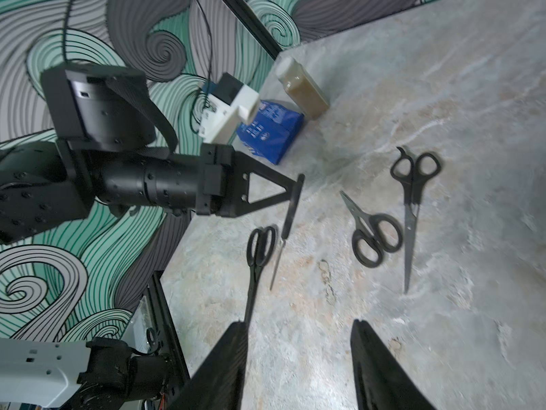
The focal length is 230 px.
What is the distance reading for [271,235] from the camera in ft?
1.285

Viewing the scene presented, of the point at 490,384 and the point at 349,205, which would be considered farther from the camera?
the point at 349,205

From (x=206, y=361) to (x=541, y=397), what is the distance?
9.11 inches

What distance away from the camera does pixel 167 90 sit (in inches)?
23.57

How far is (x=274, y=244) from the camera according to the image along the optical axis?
37.9cm

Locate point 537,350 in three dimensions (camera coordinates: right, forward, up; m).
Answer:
(0.193, 0.150, -0.099)

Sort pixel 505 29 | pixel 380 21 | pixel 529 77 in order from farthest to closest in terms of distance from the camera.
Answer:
pixel 380 21
pixel 505 29
pixel 529 77

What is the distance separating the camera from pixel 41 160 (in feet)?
0.707

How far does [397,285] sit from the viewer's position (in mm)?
229

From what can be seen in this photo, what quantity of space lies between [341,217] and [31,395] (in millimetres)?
452

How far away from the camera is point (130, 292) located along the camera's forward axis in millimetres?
669

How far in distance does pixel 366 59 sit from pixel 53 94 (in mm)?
397

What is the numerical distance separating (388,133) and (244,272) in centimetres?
30.7

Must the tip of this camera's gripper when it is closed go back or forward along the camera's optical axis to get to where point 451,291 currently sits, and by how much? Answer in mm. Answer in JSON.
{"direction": "forward", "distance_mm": 100}

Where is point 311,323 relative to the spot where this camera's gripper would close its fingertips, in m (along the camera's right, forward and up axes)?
(0.039, 0.191, -0.088)

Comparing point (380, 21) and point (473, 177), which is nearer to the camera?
point (473, 177)

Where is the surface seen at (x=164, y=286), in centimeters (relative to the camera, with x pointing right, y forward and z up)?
(-27.0, 61.5, -19.2)

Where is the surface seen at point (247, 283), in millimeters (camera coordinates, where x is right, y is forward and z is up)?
(-39, 394, -123)

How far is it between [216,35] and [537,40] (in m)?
0.636

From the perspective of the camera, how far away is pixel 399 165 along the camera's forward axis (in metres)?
0.268

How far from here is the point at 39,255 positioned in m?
0.548

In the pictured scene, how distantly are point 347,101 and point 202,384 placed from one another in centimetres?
39.2

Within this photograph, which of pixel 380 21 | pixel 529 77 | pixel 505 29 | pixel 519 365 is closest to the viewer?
pixel 519 365

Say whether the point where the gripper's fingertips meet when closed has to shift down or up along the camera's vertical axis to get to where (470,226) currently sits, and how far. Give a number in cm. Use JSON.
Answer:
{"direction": "up", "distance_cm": 3.0}

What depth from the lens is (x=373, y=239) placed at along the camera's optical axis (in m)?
0.260

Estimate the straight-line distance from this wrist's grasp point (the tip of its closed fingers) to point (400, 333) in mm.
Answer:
178

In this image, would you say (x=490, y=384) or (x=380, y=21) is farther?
(x=380, y=21)
